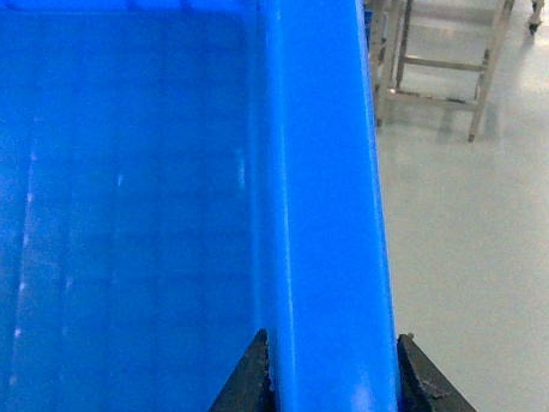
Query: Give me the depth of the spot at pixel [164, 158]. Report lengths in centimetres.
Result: It's about 24.0cm away.
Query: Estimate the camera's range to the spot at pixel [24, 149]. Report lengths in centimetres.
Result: 24.1cm.
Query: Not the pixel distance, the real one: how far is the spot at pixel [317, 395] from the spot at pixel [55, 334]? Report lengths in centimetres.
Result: About 17.9cm.
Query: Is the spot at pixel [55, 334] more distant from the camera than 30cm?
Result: No
